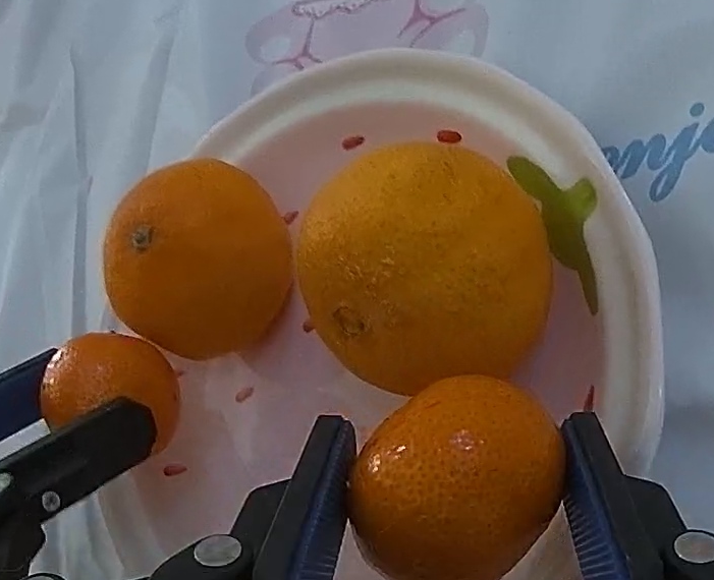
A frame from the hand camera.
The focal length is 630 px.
Prompt: Is the separation between the point at <522, 95> and the camera under 3 in?
Response: no

Prompt: What's the z-distance of the point at <90, 367> from the camera? Measure in inches.
Response: 6.7 in

Prompt: I'd like the distance from the camera to the point at <241, 232>. Measure in inches.
Response: 7.3 in

Prompt: Between the point at <181, 530> and the point at <419, 451>, which is at greater depth?
Response: the point at <181, 530>

Prompt: The point at <181, 530> is how far from the point at <419, 451>? Measure in inches.
Response: 5.3 in

Prompt: Which has the lower depth value, the point at <371, 145> or the point at <529, 47>?
Response: the point at <529, 47>

